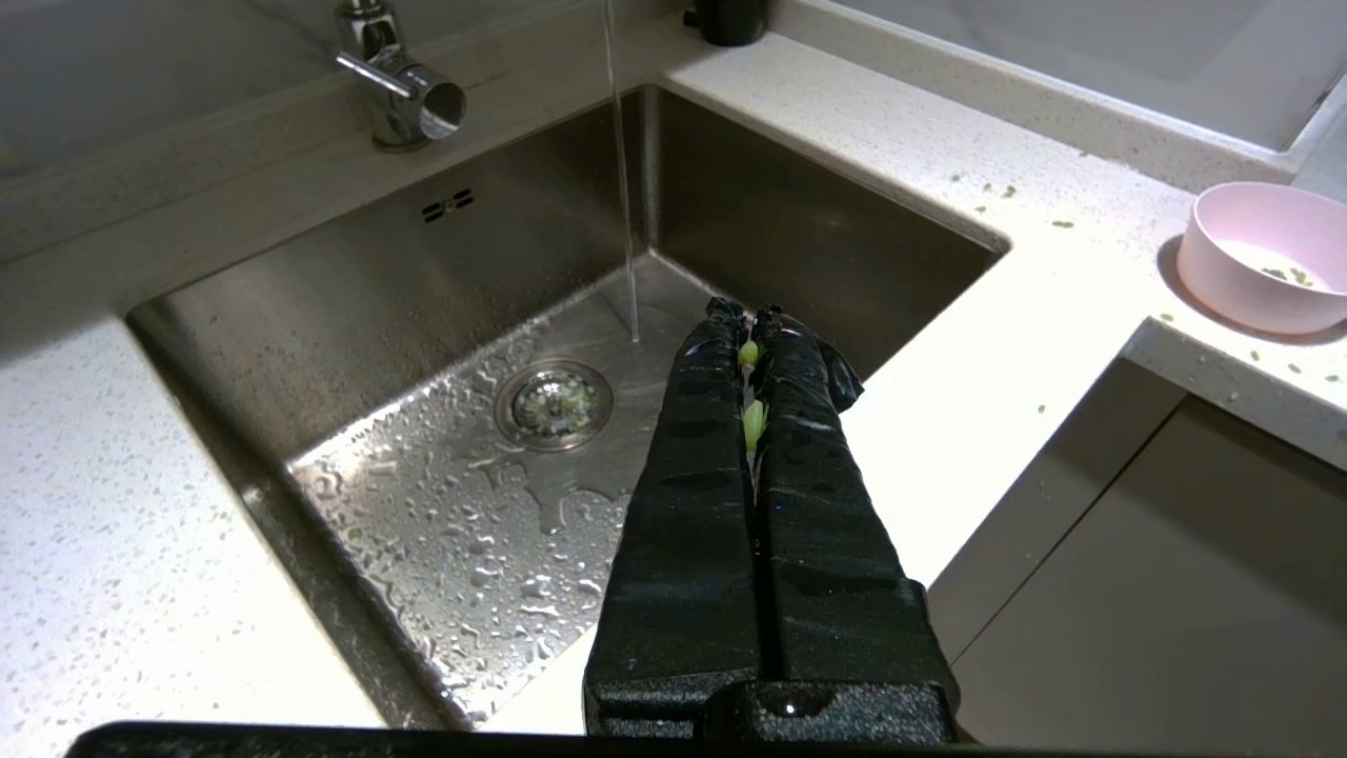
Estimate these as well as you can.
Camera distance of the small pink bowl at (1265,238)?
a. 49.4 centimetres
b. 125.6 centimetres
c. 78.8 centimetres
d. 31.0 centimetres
a.
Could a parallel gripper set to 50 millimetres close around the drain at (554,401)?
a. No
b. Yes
a.
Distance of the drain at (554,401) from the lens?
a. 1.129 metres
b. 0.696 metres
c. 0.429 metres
b.
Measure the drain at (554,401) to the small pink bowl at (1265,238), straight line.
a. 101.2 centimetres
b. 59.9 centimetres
b.
